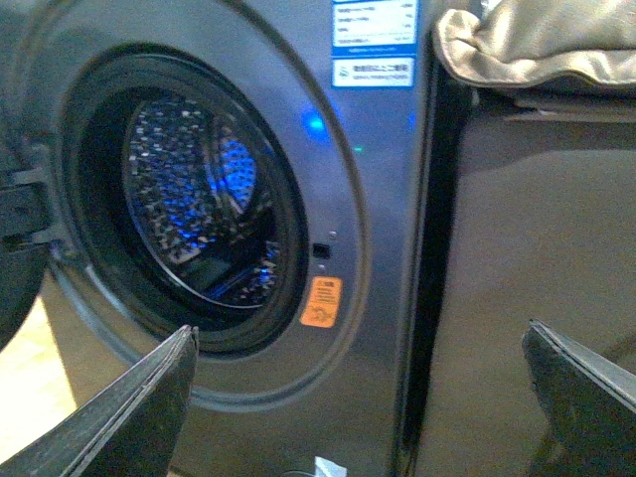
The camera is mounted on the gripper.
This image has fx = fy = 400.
fingertips to the orange sticker near (322, 301) = 31 centimetres
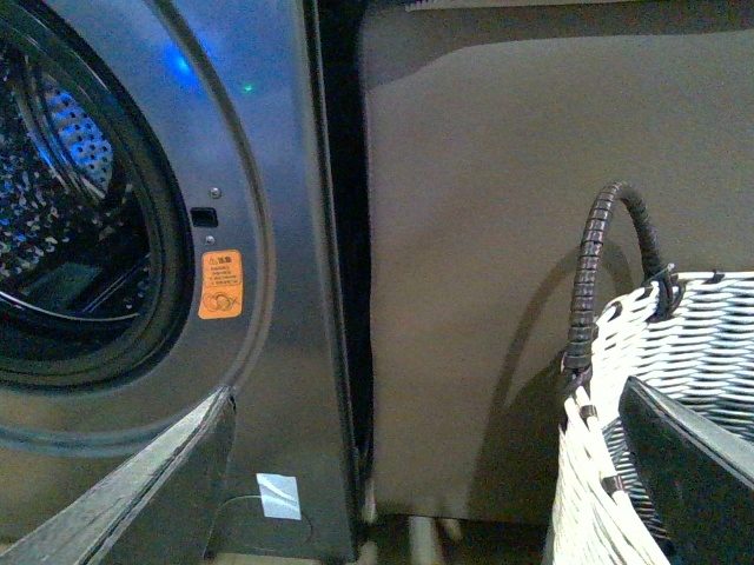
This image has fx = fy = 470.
fingertips to the dark arched handle near (588, 271) = 15 centimetres
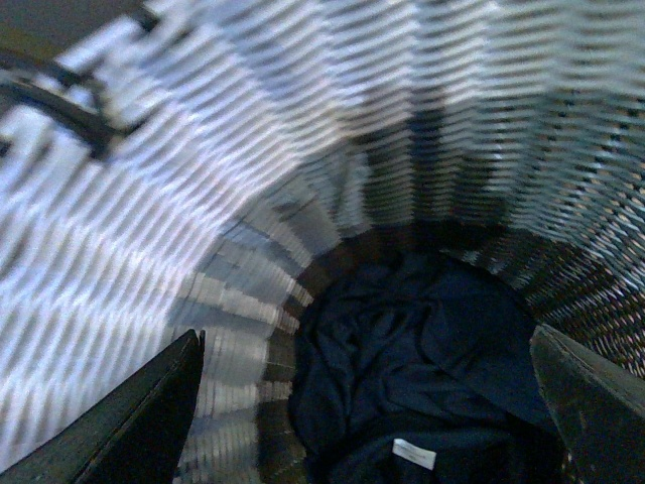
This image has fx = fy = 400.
fingertips to the woven basket near (182, 202) = 15 centimetres
